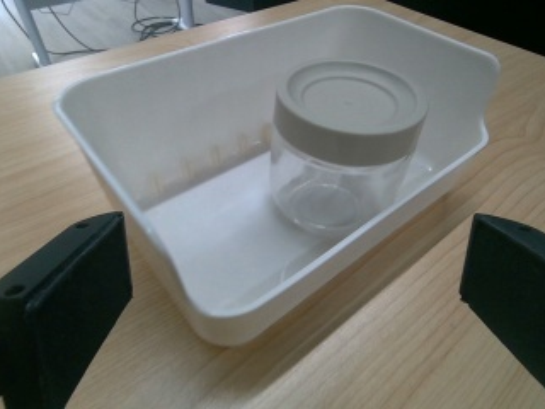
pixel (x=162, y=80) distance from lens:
22.0 centimeters
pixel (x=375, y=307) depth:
21.1 centimeters
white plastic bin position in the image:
(x=159, y=109)
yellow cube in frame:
No
